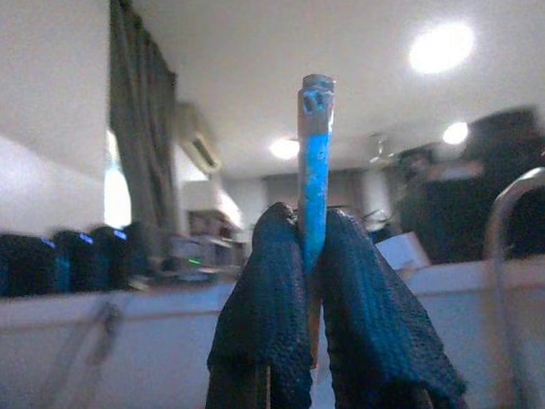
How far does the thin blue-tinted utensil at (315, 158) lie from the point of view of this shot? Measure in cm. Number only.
8.0
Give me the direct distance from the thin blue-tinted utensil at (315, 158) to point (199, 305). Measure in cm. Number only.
46.8
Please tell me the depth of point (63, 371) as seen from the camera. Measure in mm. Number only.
519
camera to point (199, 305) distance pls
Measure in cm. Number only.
50.9
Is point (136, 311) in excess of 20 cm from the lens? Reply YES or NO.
YES
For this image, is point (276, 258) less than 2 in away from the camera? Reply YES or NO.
NO
